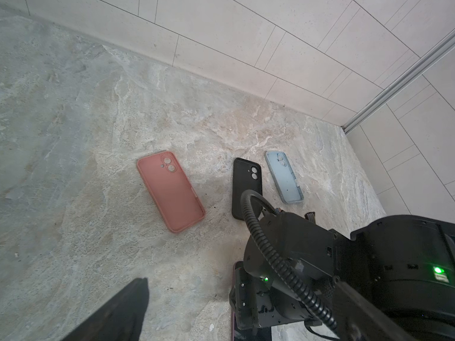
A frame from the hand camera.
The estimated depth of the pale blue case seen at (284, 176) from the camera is 54.8cm.
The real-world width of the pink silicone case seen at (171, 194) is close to 7.4cm.
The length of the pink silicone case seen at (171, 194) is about 15.4cm.
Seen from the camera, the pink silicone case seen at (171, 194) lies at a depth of 37.6cm.
